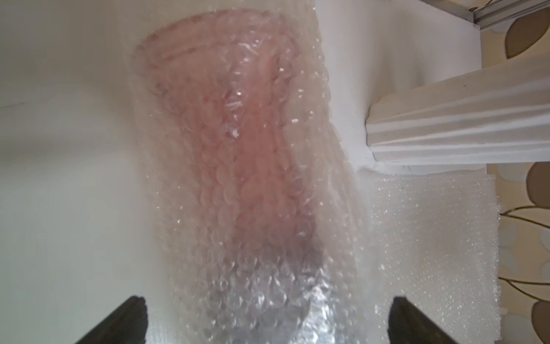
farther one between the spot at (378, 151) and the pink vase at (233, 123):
the spot at (378, 151)
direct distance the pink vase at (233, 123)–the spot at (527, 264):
73 cm
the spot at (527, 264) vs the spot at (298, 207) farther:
the spot at (527, 264)
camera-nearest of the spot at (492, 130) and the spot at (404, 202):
the spot at (492, 130)
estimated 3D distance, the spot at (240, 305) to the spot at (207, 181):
6 cm
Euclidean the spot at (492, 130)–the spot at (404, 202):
16 cm
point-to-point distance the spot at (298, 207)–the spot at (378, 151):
21 cm
